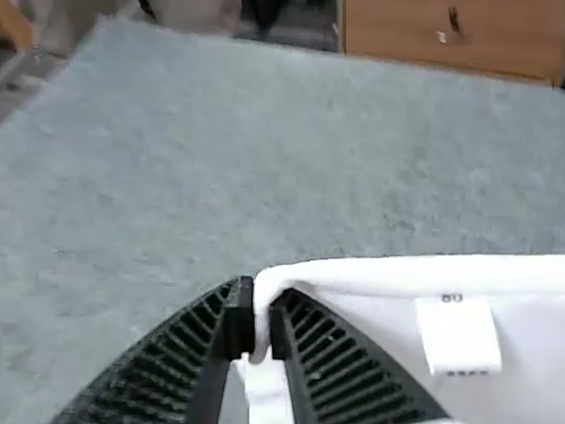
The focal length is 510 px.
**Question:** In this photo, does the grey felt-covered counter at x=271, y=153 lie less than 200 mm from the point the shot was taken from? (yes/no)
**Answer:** No

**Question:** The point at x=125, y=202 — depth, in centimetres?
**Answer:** 42 cm from the camera.

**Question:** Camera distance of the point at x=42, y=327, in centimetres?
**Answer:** Depth: 36 cm.

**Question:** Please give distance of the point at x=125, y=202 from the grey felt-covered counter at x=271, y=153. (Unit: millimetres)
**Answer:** roughly 126 mm

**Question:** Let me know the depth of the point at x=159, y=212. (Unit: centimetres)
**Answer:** 41 cm from the camera.

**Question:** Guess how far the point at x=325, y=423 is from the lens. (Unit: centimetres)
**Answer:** Depth: 8 cm.

